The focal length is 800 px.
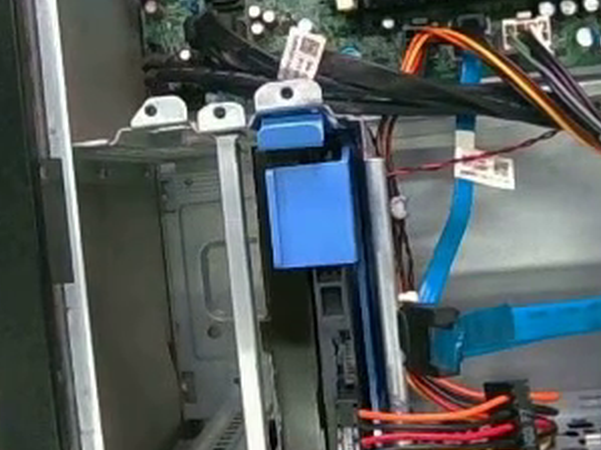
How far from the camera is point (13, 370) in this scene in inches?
7.83

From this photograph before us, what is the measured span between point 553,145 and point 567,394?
0.365ft

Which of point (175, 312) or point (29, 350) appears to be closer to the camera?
point (29, 350)

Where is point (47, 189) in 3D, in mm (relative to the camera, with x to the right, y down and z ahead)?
(-64, -9, 200)

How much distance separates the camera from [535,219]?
0.35 meters

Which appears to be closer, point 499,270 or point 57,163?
point 57,163

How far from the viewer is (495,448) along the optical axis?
213 millimetres

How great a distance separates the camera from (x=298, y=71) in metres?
0.28

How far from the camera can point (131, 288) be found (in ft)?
1.02

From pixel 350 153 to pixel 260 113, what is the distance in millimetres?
27

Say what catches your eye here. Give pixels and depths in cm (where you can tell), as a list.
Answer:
- flat blue cable (529, 326)
- disk (318, 300): 21.1 cm

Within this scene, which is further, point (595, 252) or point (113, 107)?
point (595, 252)

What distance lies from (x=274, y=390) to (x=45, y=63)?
10.4 centimetres

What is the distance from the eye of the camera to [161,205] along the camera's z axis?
0.36 meters

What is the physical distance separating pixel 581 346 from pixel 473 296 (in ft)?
0.17

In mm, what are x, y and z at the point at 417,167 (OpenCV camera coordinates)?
(52, -26, 353)

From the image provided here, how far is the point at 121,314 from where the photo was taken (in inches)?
11.57

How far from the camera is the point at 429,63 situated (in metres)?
0.34
